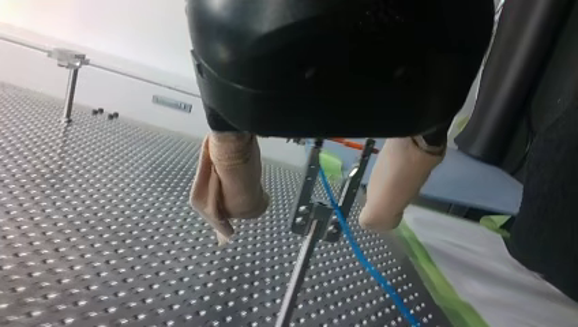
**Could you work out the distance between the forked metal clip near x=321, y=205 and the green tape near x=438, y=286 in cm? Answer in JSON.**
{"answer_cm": 32.5}

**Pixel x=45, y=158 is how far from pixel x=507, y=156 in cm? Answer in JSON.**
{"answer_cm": 126.3}

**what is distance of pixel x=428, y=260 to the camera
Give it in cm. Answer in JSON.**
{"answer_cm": 57.2}

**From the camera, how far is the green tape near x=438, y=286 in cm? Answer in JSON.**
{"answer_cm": 49.4}

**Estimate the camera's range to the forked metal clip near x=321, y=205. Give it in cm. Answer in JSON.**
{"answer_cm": 23.4}

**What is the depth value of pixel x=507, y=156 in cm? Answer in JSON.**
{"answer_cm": 130.7}

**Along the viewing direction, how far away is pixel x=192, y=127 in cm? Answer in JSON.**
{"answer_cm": 129.7}

